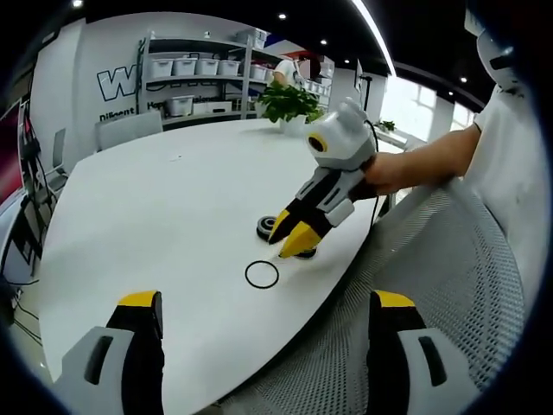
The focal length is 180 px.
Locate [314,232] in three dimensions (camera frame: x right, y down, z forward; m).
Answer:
(0.045, 0.022, 0.197)

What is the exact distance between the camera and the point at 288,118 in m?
0.880

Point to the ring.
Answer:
[261,273]

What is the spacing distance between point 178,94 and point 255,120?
5.593ft

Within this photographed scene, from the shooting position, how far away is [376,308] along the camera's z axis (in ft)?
0.269

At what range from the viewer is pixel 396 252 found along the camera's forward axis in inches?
9.29

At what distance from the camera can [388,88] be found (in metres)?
3.561

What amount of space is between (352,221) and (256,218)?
191mm

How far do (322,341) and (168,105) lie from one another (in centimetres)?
272.7

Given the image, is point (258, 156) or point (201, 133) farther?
point (201, 133)

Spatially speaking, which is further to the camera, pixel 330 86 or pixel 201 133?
pixel 330 86

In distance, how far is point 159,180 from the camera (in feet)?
1.357

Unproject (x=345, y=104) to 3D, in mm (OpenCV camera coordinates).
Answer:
(79, -117, 163)

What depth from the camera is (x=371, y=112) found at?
4220 millimetres

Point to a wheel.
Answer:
(266,226)

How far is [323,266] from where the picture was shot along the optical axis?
0.816 feet

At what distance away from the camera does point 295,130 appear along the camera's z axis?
93.7cm

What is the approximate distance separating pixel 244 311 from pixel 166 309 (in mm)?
94

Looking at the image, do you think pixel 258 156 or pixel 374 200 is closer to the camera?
pixel 374 200
